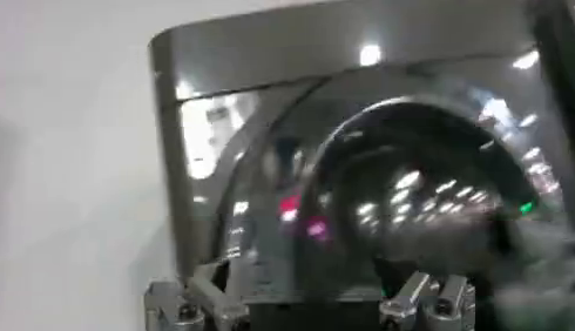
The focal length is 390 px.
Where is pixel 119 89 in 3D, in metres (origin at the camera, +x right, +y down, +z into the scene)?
(-0.565, -0.253, 1.306)

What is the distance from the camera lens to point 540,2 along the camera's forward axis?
78.1 cm

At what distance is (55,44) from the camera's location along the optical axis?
133.6cm

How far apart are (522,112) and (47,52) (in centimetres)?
141.9

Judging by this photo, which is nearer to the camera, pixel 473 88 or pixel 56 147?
pixel 473 88

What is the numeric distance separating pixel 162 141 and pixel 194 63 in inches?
5.03

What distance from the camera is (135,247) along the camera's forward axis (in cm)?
116.7

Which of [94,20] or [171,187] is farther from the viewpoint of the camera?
[94,20]

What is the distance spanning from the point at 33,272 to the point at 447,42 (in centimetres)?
123.1

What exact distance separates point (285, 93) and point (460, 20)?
339mm

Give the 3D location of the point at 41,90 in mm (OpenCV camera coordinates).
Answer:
(-814, -246, 1284)

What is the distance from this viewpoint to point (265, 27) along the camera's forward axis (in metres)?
0.615

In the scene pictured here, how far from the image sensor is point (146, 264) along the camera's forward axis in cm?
115.6

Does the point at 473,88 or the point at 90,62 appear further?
the point at 90,62

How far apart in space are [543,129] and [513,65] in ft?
0.395

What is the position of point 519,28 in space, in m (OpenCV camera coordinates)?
(0.406, -0.240, 0.682)

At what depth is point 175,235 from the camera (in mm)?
556

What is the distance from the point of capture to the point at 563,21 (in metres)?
0.747

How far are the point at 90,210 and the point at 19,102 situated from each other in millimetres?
445

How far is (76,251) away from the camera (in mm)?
1148

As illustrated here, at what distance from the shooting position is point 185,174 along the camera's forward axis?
56.4 centimetres
